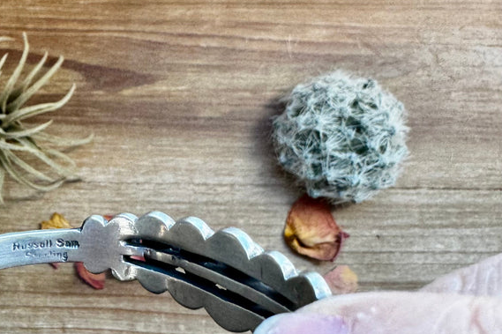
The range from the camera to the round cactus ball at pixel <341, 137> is 31 cm.
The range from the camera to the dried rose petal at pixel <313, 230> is 32 cm.
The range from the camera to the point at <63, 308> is 31 cm.
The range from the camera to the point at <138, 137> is 33 cm.
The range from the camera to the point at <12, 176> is 33 cm.
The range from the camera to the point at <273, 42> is 34 cm.
